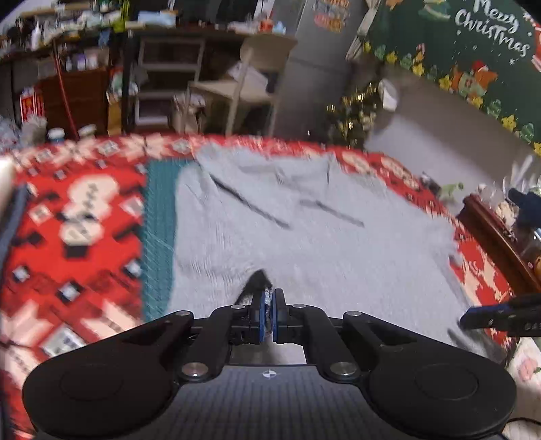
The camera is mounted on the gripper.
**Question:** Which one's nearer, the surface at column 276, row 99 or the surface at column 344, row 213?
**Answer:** the surface at column 344, row 213

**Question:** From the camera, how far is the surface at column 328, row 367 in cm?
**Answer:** approximately 5.8 cm

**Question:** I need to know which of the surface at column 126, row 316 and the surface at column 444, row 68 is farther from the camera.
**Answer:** the surface at column 444, row 68

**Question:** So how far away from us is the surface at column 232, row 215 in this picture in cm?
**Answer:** approximately 27.8 cm

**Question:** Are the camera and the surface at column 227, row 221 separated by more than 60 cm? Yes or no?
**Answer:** no

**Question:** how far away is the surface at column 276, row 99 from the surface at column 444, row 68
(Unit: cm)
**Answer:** approximately 88.4 cm

